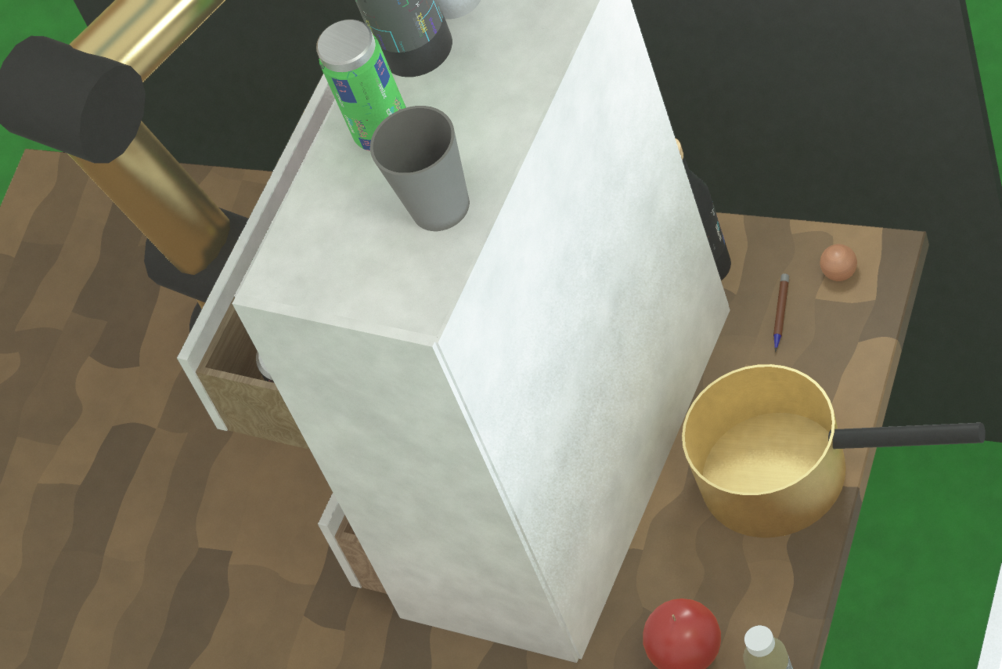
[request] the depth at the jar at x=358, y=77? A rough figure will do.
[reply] 10 ft
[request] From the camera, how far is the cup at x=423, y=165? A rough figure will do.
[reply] 11 ft
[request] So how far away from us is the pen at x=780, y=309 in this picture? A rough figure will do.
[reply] 12 ft
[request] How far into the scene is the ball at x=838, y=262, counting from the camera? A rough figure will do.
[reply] 12 ft
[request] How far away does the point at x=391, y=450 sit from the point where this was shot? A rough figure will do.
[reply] 11 ft
